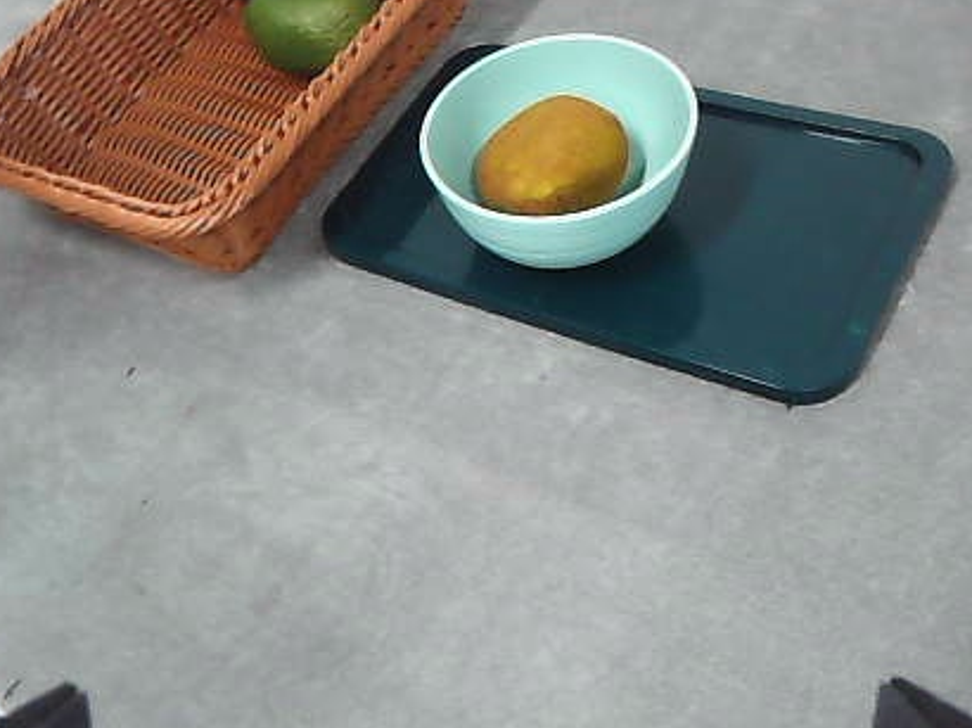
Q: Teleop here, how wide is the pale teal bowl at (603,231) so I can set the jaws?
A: 11.7 cm
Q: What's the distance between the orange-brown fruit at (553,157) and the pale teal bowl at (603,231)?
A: 4.5 cm
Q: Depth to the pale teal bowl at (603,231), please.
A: 44.5 cm
